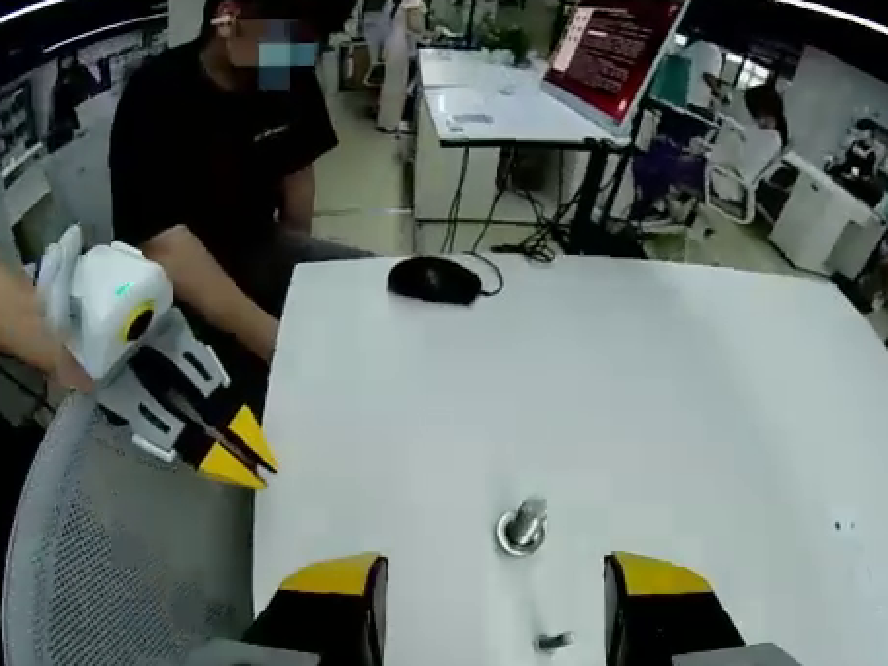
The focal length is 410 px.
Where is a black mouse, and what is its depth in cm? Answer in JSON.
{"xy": [421, 277], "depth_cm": 47.8}
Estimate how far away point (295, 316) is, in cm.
44.8
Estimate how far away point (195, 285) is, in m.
0.511
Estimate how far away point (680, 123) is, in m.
1.725
